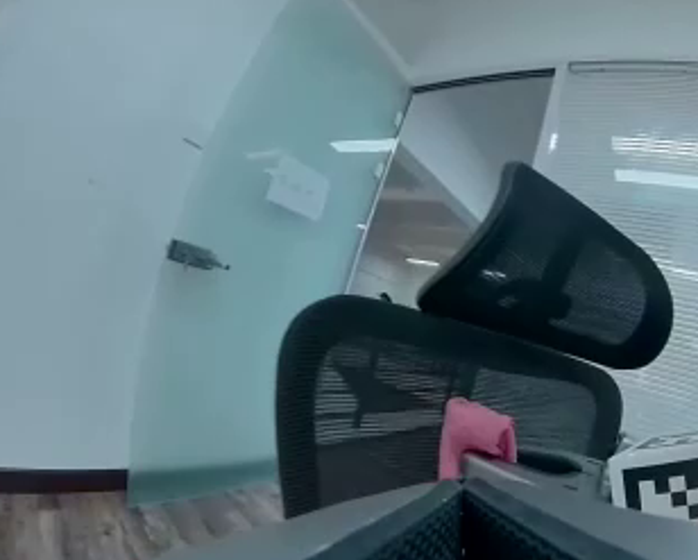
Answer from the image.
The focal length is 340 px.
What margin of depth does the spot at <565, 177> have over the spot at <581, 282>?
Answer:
82.3 centimetres.
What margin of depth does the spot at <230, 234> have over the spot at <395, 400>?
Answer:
106.6 centimetres.
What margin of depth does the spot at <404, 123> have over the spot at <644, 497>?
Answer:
184.4 centimetres.
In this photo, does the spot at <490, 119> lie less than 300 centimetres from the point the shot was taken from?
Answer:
yes
